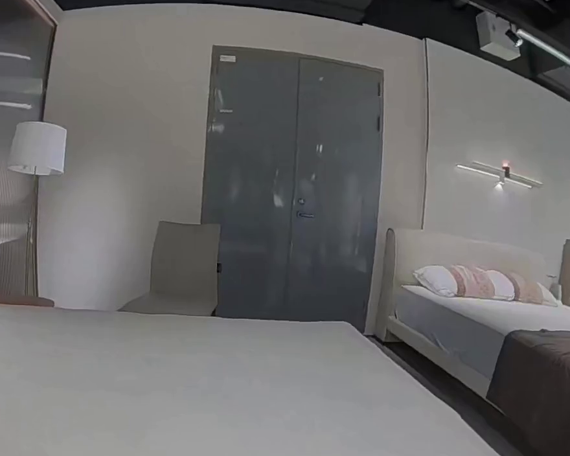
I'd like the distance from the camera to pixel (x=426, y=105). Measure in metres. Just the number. 3.18
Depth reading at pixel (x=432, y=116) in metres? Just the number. 3.16
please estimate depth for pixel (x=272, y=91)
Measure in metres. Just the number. 2.92
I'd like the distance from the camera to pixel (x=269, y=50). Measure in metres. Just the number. 2.91
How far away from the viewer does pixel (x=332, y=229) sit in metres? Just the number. 3.03
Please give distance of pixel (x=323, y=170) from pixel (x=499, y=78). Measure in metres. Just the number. 2.28
